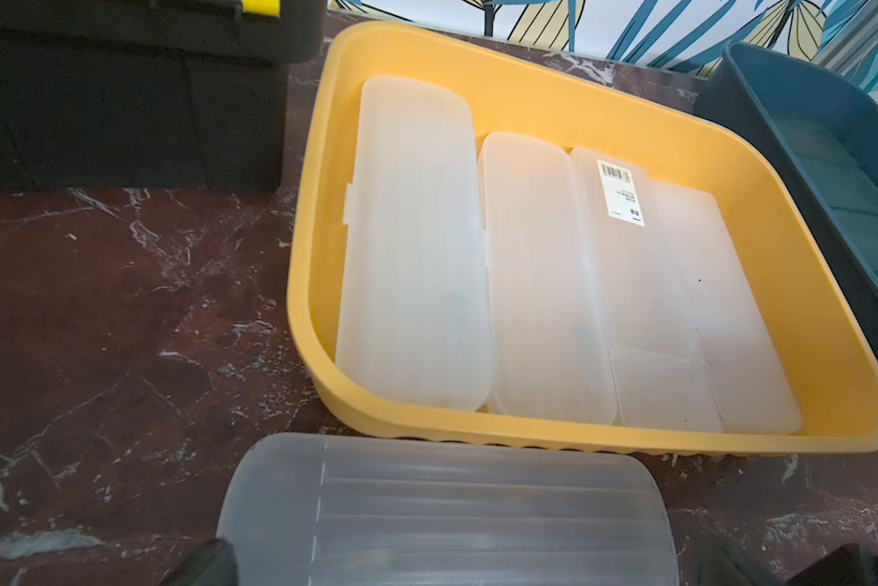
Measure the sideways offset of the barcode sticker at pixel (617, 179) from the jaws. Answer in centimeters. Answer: 12.0 cm right.
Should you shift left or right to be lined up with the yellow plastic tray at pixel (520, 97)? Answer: The answer is right.
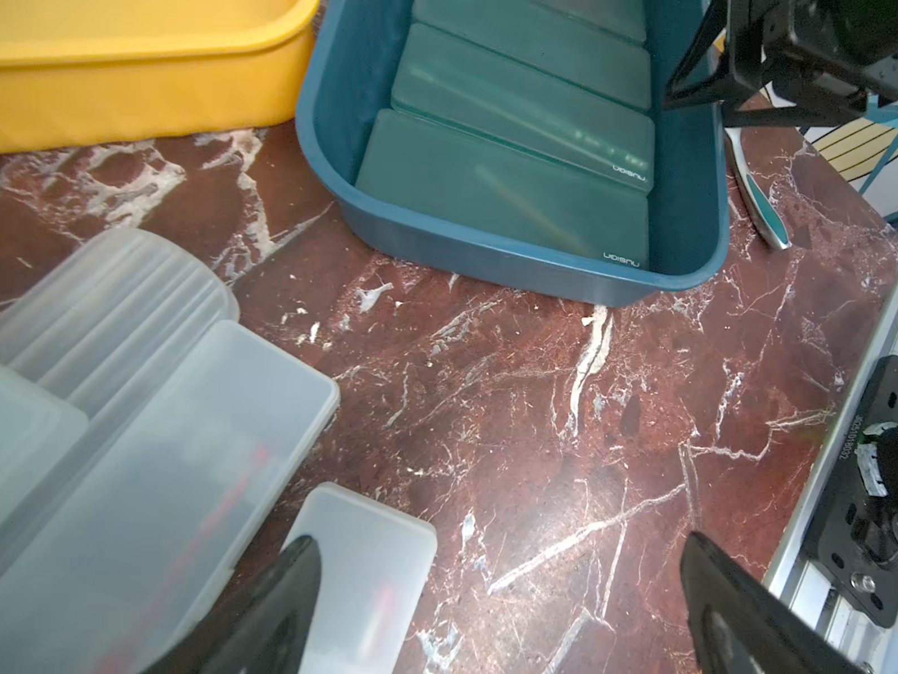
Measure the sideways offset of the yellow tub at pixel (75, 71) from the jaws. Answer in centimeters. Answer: 19.0 cm left.
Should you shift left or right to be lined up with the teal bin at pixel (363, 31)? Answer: The answer is left.
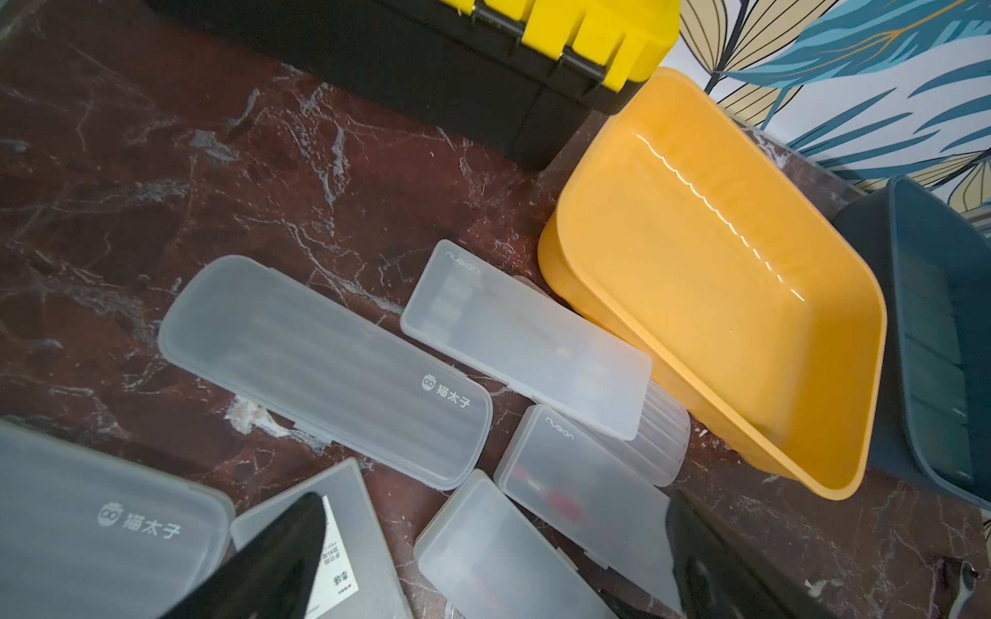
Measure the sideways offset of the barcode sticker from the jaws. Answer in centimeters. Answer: 9.3 cm left.
